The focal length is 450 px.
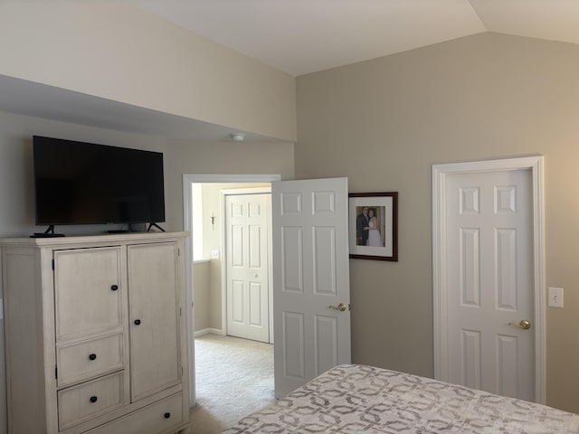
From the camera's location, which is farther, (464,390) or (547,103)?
(547,103)

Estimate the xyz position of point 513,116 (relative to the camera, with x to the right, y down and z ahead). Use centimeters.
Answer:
(152, -68, 305)

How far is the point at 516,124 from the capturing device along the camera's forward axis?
304 cm

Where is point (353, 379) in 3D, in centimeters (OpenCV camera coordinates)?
(35, 88, 244)

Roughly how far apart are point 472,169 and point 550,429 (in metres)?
1.84

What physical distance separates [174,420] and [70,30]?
2.66 metres

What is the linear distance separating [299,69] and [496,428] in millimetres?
3055

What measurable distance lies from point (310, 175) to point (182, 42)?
5.31 feet

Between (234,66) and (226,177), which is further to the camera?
(226,177)

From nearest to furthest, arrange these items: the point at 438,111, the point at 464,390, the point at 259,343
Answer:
the point at 464,390 → the point at 438,111 → the point at 259,343

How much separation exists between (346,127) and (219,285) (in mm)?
3363

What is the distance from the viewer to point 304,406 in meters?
2.12

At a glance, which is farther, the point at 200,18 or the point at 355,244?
the point at 355,244

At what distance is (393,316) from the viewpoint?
3.60 meters

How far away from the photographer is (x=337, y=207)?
3729 mm

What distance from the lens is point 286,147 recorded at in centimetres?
414

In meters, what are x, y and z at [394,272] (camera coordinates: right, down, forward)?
(0.84, 0.44, 3.59)

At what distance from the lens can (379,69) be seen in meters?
3.64

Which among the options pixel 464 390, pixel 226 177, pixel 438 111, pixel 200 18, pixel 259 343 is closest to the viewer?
pixel 464 390

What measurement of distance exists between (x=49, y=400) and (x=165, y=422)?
95 centimetres

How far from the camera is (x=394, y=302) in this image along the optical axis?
3.59m

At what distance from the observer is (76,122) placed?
3.13 m

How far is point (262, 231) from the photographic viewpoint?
5945 mm
